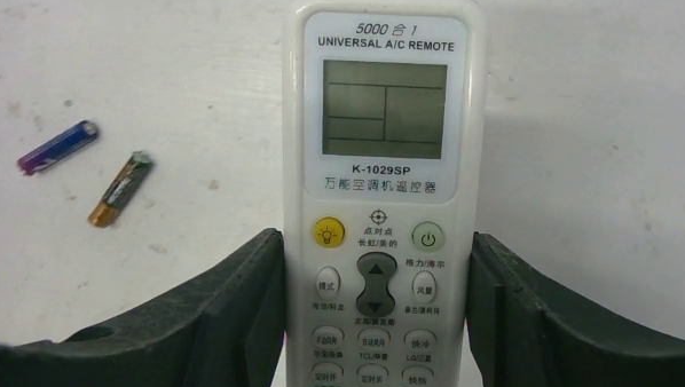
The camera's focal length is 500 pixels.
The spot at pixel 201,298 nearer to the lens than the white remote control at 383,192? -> yes
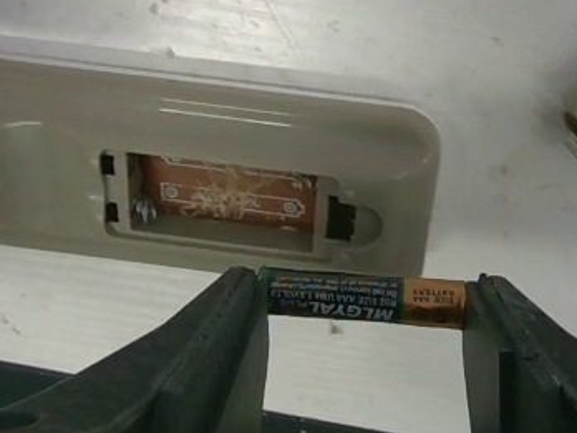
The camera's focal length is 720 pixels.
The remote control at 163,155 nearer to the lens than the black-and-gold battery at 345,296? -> no
